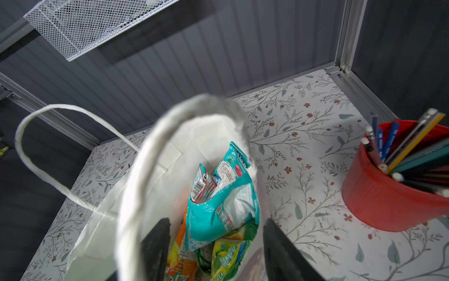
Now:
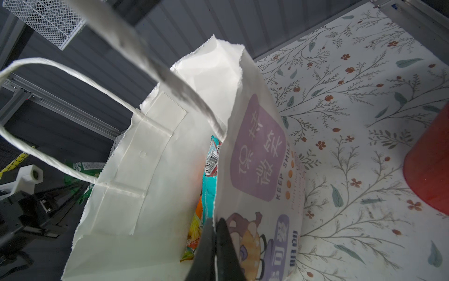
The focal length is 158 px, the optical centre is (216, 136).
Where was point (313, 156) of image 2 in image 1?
[282, 178]
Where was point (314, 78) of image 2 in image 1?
[284, 117]
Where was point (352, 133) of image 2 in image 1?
[310, 163]
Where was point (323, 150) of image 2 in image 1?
[289, 174]
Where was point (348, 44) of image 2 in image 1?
[309, 96]
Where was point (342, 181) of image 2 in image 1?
[302, 199]
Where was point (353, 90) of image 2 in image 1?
[311, 131]
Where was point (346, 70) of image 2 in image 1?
[307, 115]
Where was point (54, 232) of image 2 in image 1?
moved
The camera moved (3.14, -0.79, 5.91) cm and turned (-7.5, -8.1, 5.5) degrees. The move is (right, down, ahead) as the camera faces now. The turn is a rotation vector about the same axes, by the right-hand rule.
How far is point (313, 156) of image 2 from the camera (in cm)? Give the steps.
In image 1: (282, 178)
Lens distortion: small
Corrected for the turn = (282, 178) rotated by (7.5, 8.1, -5.5) degrees = (311, 151)
Shift in y = 151 − 156 = -5 px, too small to triangulate
Depth by eye ≈ 30.7 cm
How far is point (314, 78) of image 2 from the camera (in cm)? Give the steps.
In image 1: (284, 117)
Lens distortion: small
Corrected for the turn = (284, 117) rotated by (7.5, 8.1, -5.5) degrees = (311, 85)
Shift in y = 85 − 78 = 7 px, too small to triangulate
Depth by eye ≈ 38.0 cm
